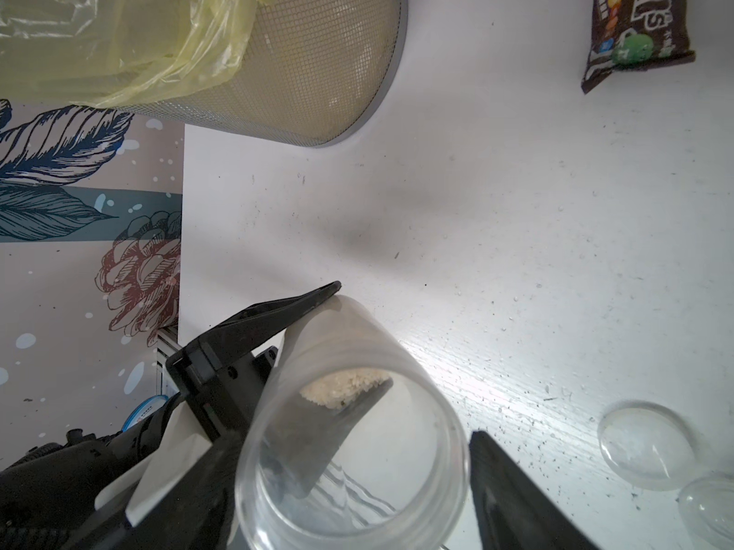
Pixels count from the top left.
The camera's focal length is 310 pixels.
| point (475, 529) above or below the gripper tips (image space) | Below. |
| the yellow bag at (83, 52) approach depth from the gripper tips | 0.098m. |
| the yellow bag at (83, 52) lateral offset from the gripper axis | Left by 0.121m. |
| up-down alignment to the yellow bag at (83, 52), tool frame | Up by 0.108m. |
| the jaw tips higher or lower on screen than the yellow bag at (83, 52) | Lower. |
